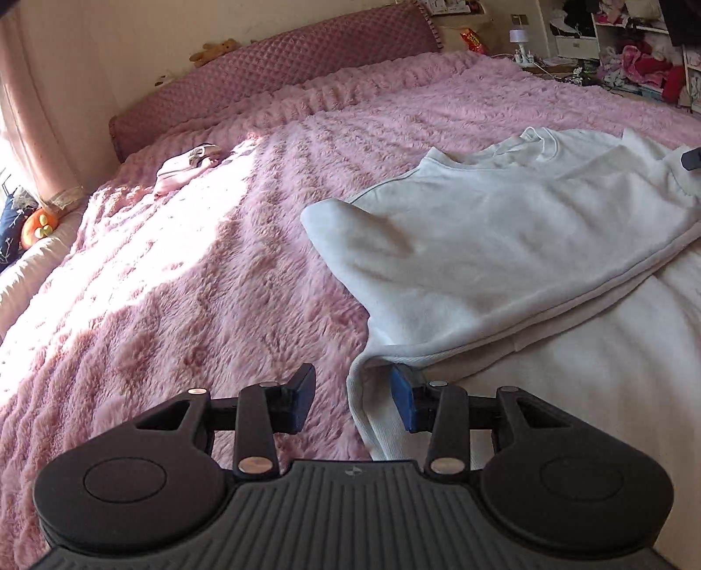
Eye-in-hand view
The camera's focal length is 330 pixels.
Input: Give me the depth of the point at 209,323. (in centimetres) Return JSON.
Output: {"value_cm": 25.2}
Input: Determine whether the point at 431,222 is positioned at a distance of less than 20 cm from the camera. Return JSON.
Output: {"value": false}
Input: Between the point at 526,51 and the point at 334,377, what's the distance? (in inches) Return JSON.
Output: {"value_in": 64.3}
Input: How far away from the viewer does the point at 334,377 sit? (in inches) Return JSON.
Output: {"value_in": 7.0}
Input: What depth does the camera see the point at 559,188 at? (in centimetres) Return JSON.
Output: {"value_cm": 23.7}
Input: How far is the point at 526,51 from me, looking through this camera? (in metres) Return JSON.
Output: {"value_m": 1.020}
